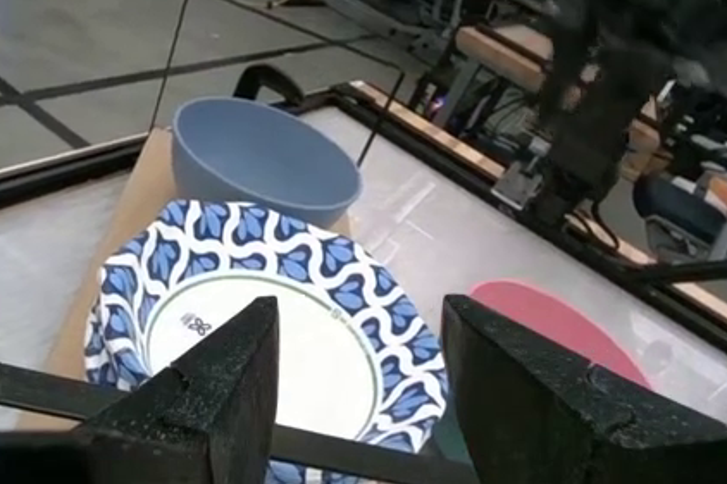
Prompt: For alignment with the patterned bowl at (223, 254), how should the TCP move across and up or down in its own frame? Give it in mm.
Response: left by 65 millimeters and down by 79 millimeters

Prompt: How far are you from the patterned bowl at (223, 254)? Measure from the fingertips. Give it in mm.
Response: 243 millimeters

